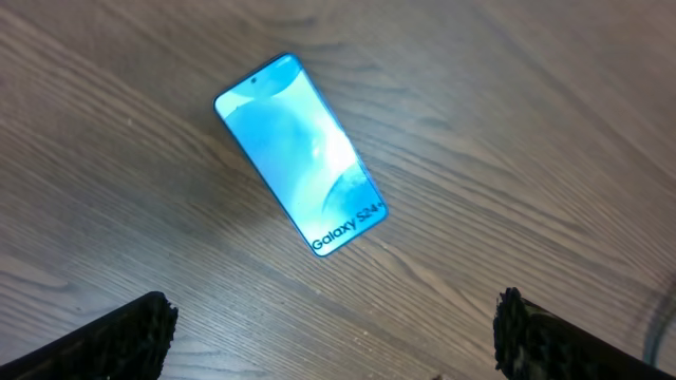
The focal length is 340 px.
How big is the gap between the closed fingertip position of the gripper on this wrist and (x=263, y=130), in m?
0.196

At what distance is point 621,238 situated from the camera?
35.6 cm

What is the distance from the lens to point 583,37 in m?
0.304

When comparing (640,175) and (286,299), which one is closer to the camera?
(286,299)

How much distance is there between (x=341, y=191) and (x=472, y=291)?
0.565ft

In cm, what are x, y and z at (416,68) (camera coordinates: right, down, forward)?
(6.5, -10.2, 28.5)

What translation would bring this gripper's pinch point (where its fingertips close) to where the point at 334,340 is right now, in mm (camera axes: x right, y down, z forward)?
(-4, 108, 228)

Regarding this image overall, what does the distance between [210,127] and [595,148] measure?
1.162ft

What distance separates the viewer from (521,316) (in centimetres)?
8.7

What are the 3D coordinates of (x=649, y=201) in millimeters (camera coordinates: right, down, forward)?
(322, 11, 353)

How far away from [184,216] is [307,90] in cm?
14.2

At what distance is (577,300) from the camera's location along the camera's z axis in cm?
36.3

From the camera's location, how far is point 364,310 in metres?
0.323

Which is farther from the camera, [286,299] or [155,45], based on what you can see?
[286,299]

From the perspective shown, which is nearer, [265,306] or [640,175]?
[265,306]

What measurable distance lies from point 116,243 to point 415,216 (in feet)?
0.824

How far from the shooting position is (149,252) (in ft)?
0.914

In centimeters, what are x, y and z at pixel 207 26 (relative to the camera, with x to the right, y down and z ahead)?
(-9.8, -12.2, 25.3)

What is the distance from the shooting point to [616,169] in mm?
338

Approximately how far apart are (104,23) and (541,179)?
15.20 inches

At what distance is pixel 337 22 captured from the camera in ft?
0.877

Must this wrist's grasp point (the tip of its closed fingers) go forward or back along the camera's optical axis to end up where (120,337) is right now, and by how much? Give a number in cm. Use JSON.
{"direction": "back", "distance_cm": 2.0}

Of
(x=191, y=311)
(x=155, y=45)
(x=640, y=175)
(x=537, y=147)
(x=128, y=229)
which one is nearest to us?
(x=155, y=45)

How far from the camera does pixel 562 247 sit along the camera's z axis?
1.134 feet

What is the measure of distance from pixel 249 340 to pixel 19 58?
0.912 ft

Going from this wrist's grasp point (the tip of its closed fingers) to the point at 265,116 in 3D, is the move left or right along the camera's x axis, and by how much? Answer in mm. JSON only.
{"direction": "left", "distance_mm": 55}

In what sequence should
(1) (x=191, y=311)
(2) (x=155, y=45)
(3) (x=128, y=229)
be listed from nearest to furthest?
(2) (x=155, y=45)
(3) (x=128, y=229)
(1) (x=191, y=311)
